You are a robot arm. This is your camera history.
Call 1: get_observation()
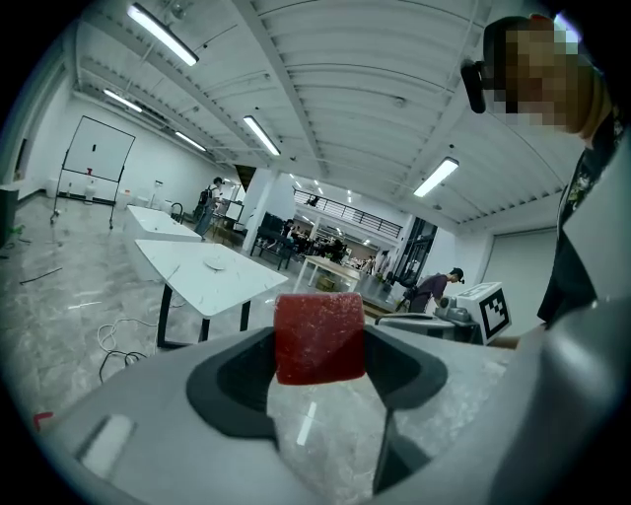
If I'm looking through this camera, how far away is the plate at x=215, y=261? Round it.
0.8 meters
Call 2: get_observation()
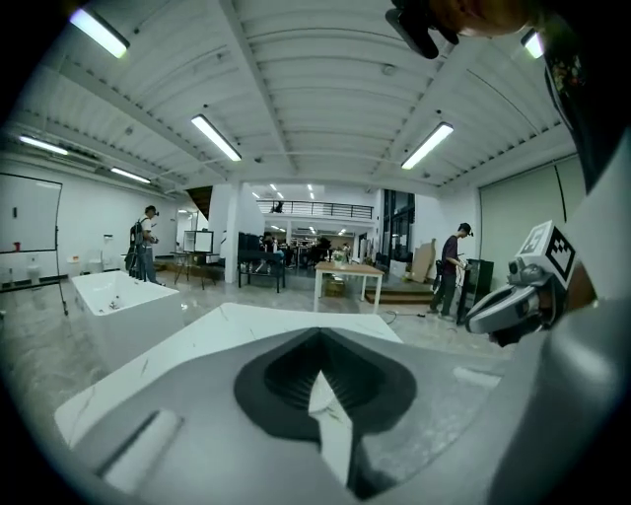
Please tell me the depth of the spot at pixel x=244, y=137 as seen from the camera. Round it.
2.1 meters
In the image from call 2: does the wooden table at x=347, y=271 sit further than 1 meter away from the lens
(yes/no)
yes
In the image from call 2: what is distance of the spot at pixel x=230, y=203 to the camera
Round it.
3.4 meters
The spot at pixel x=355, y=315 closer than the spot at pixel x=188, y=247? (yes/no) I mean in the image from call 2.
yes
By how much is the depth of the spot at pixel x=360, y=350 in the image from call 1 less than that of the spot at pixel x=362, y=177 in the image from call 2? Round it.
3.1 meters
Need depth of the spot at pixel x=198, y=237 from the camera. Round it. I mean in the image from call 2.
2.6 meters
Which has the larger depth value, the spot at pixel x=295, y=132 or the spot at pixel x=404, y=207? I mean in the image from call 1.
the spot at pixel x=404, y=207
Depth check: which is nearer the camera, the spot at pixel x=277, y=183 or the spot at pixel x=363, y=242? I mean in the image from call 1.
the spot at pixel x=277, y=183
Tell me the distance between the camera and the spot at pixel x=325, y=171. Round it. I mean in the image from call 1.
3.6 meters
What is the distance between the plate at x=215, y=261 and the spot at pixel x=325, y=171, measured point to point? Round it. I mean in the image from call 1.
3.7 meters
